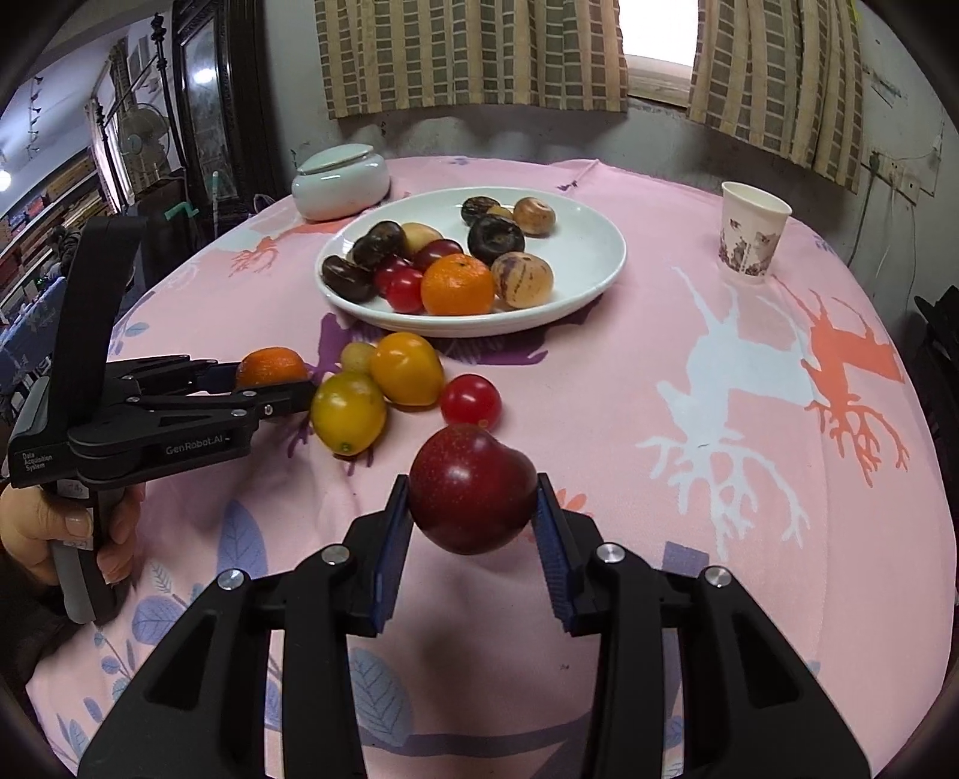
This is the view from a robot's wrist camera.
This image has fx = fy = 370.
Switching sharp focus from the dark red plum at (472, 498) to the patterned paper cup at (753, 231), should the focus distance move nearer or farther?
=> farther
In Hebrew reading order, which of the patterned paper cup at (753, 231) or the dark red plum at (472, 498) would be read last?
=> the dark red plum
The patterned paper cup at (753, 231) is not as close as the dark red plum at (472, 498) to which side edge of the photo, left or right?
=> left
